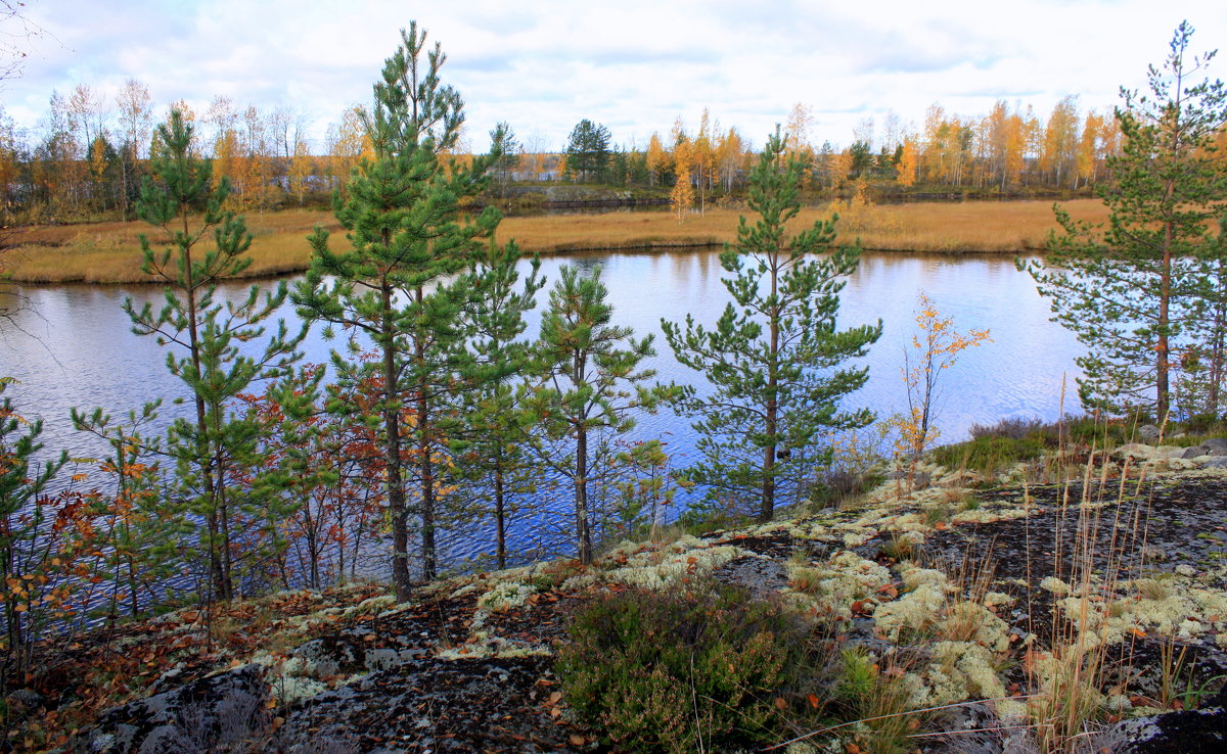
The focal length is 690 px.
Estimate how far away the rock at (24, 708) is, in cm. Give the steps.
Endpoints: (3, 704), (43, 703)
Physical size ≈ 31.1 cm
Size in the image = √((43 − 3)² + (704 − 703)²) = 40 px
Depth = focal length × physical size / size in the image = 690 × 31.1 / 40 = 536.5 cm
